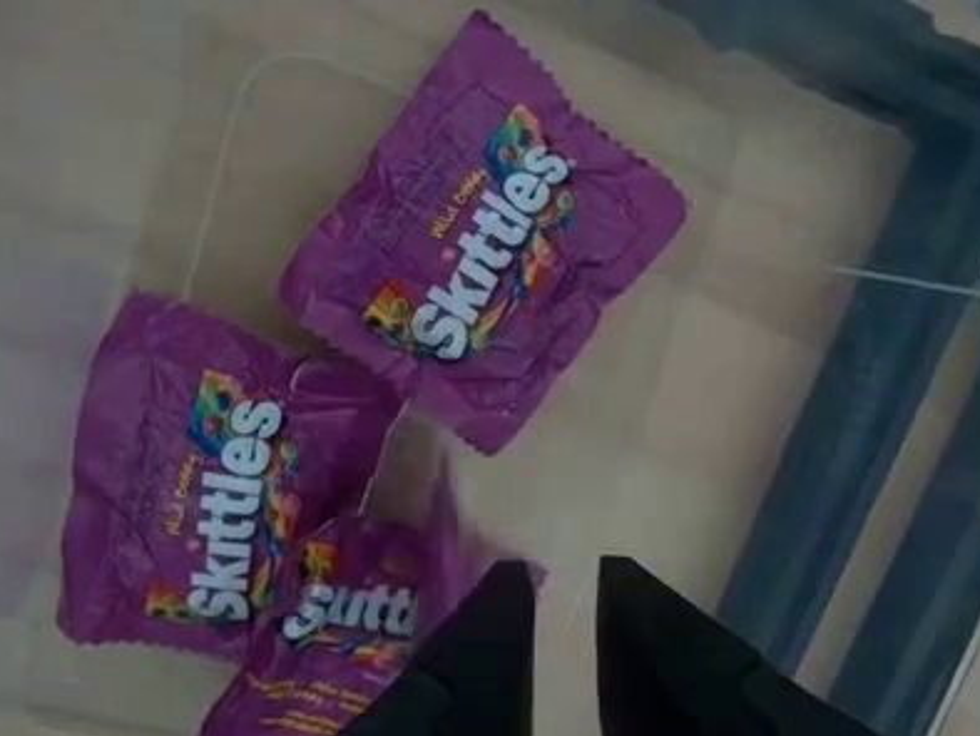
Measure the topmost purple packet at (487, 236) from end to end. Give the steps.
Physical size ≈ 7.9 cm
Edge pixels: (382, 375), (580, 115)
Apparent size = √((580 - 382)² + (375 - 115)²) = 327 px
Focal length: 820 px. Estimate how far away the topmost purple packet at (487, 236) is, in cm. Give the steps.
Distance = focal length × physical size / apparent size = 820 × 7.9 / 327 = 19.8 cm
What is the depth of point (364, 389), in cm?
19.6
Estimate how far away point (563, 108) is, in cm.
19.5
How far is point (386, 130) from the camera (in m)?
0.191
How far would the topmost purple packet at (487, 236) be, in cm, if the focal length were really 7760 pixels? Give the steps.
Distance = focal length × physical size / apparent size = 7760 × 7.9 / 327 = 187.5 cm
